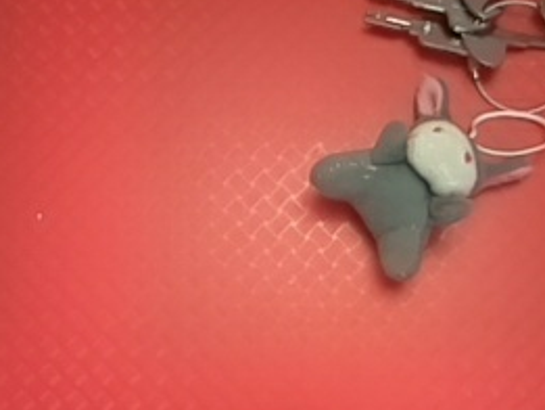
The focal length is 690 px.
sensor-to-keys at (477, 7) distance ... 0.32 meters
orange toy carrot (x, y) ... no orange toy carrot in view
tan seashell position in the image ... no tan seashell in view
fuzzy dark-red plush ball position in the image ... not in view
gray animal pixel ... (406, 187)
